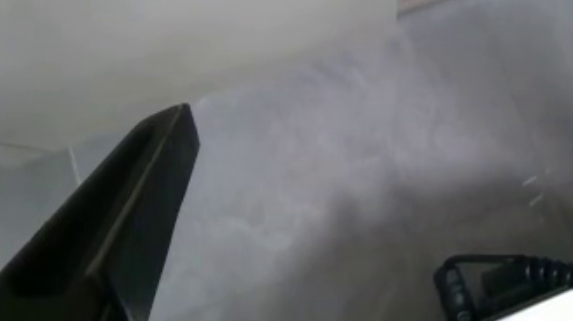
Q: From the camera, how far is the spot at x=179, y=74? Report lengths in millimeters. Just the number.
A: 509
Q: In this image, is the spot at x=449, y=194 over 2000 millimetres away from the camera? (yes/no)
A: No
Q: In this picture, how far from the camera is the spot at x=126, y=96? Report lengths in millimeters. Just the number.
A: 522
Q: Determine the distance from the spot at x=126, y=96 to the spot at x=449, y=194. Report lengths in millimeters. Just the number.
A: 375
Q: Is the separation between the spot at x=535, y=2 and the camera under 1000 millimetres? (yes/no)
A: Yes
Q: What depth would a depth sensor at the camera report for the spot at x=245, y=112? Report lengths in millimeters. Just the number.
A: 712
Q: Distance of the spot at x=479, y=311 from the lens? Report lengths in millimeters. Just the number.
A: 463
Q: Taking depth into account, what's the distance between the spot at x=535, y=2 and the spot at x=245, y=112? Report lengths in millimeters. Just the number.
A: 382
